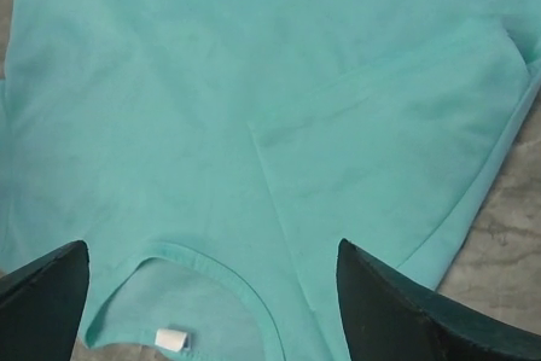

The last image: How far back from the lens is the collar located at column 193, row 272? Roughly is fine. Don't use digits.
Three hundred sixty millimetres.
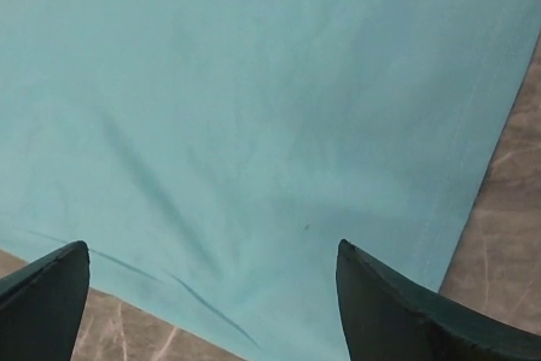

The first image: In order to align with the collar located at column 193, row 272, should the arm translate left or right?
Left.
